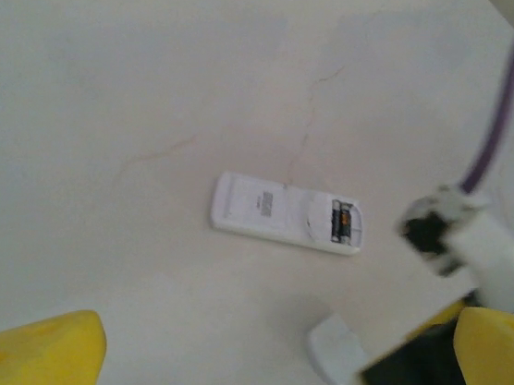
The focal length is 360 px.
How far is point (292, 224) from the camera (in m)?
0.327
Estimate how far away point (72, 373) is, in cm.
8.1
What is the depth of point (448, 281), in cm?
36.4
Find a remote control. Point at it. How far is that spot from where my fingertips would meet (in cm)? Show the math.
Where the fingertips would meet: pixel (279, 327), depth ≈ 9.4 cm
Remote control: pixel (287, 213), depth ≈ 33.1 cm
Forward = object depth - fingertip depth = 33.1 - 9.4 = 23.7 cm
Right of the fingertips ≈ 1.1 cm
Down from the fingertips ≈ -1.6 cm
Distance = √(forward² + right² + down²) = √(23.7² + 1.1² + (-1.6)²) = 23.8 cm
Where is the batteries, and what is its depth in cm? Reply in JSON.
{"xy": [339, 223], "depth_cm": 34.1}
